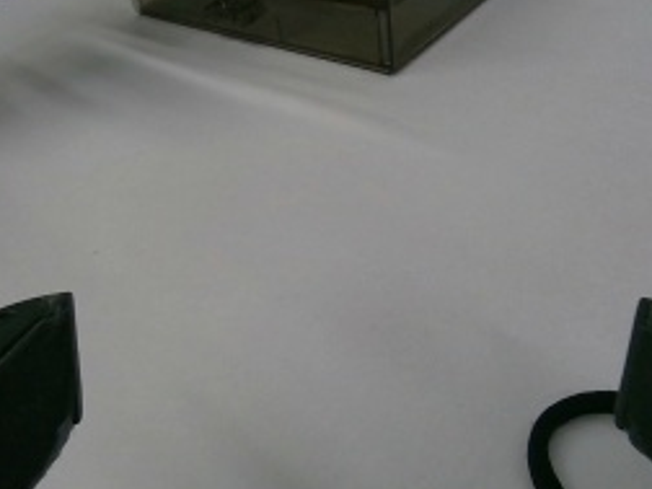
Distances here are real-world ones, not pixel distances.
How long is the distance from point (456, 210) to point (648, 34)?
0.149 m

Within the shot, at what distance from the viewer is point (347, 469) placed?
156mm

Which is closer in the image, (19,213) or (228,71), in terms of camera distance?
(19,213)

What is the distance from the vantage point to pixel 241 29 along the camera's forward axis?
35.3 centimetres

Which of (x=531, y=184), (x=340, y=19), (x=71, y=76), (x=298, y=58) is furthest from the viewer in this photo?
(x=71, y=76)

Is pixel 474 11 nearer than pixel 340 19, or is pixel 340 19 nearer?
pixel 340 19

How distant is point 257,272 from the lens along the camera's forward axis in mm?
215

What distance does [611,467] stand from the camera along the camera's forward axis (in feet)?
0.477

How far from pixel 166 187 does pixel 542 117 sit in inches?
6.73

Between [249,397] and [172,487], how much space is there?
0.035m

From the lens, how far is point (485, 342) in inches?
6.98

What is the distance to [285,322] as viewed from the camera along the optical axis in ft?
0.643

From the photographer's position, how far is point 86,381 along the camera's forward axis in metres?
0.190

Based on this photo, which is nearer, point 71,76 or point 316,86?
point 316,86

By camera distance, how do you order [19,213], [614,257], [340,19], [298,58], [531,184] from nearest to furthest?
[614,257]
[531,184]
[19,213]
[340,19]
[298,58]

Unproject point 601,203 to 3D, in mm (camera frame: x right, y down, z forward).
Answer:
(99, -15, 209)

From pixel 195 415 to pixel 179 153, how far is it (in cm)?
15.0

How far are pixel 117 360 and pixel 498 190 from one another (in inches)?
6.19

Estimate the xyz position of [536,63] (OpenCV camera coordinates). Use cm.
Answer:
(10.1, -8.7, 28.1)

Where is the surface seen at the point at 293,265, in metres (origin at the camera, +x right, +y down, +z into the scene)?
(-0.013, 0.008, 0.214)

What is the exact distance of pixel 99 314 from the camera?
21.4cm

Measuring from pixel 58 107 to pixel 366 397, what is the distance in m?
0.281

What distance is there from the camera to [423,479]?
0.494 ft
